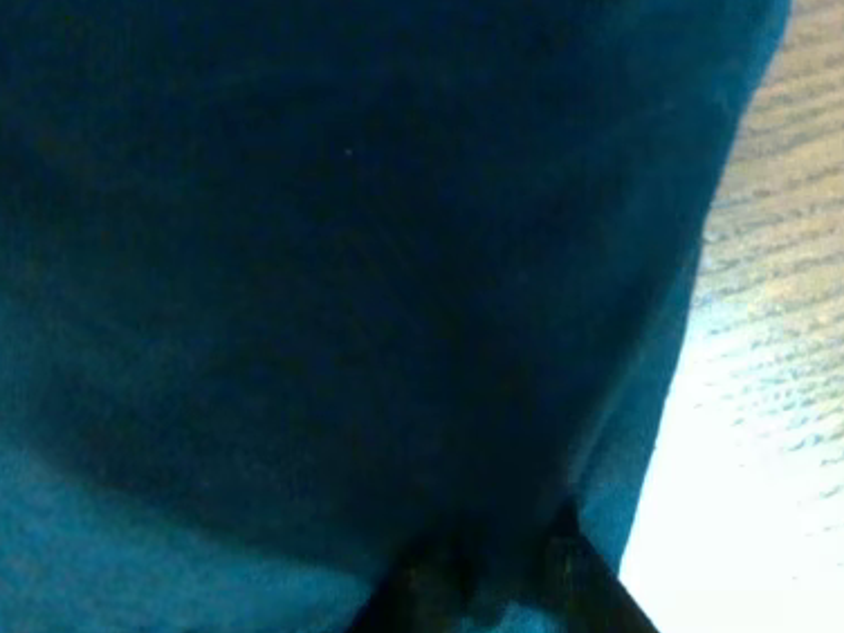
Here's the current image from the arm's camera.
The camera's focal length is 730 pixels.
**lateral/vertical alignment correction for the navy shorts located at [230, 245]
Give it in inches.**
Left by 1.5 in, up by 1.4 in

